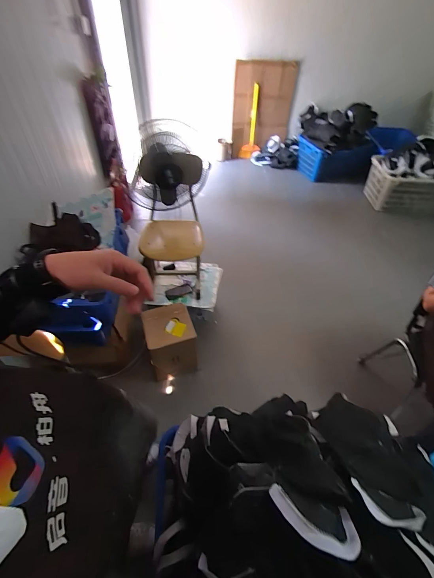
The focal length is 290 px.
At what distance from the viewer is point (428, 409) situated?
1.28m

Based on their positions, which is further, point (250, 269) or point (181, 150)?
point (250, 269)

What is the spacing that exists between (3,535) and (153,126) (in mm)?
1306

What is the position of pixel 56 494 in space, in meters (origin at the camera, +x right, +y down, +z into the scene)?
(-0.205, 0.264, 0.371)

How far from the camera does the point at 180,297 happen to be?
6.041 ft

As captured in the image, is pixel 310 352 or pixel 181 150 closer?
pixel 181 150

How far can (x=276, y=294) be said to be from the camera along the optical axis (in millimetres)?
2243

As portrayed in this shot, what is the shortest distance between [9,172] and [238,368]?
1800 mm

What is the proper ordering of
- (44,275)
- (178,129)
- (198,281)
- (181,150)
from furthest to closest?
(198,281)
(181,150)
(178,129)
(44,275)

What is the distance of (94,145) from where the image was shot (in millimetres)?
2432

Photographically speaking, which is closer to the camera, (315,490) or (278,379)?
(315,490)

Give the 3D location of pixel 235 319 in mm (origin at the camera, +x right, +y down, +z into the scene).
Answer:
(140, 230, 2206)

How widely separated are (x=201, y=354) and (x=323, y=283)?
1.07 meters

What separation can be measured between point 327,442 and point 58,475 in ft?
1.95

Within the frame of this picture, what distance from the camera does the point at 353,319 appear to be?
2.03 meters

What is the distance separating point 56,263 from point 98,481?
14.27 inches

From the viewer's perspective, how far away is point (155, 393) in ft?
5.42

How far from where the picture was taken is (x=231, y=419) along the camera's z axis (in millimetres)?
1038

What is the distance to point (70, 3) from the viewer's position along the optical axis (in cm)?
161.3

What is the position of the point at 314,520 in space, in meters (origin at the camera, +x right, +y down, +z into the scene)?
(0.190, 0.449, 0.563)

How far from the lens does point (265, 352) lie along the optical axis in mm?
2137

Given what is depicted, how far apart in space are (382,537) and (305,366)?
1.36 meters

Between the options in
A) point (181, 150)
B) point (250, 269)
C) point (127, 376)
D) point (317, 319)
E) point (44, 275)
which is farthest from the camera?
point (250, 269)
